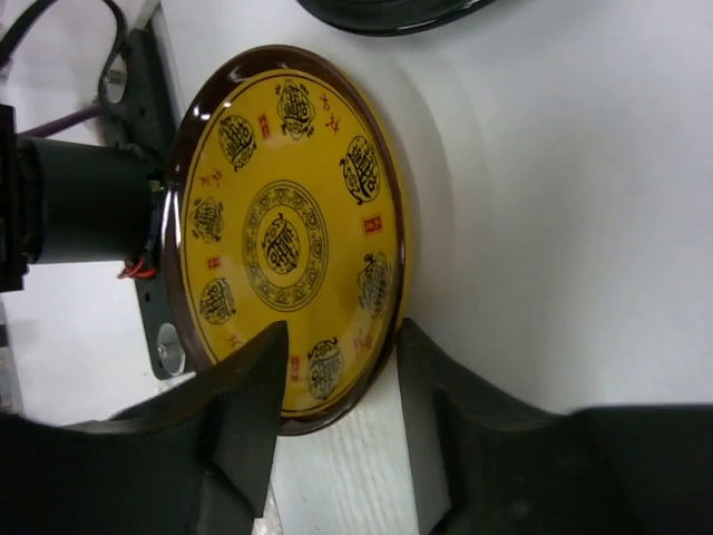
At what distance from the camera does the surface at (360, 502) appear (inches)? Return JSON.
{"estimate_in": 6.4}

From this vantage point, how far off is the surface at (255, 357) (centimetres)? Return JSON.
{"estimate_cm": 10.5}

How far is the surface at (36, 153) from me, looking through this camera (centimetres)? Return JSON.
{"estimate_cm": 18.7}

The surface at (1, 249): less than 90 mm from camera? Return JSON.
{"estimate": false}

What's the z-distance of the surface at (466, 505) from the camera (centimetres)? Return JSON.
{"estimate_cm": 5.9}

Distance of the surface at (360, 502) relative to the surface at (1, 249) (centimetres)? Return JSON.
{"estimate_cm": 17.1}

